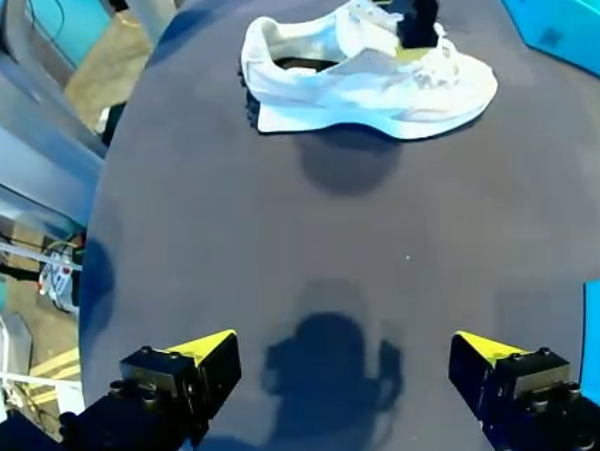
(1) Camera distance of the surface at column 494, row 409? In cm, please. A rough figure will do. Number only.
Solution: 6
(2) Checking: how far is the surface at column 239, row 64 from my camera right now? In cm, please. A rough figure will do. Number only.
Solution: 37
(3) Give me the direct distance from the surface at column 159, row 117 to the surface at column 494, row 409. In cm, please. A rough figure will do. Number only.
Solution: 44
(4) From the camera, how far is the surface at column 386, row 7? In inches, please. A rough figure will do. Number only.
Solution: 15
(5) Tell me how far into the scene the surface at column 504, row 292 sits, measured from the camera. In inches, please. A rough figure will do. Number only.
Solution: 10
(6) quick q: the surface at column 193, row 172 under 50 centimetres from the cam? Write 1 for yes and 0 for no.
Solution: 1
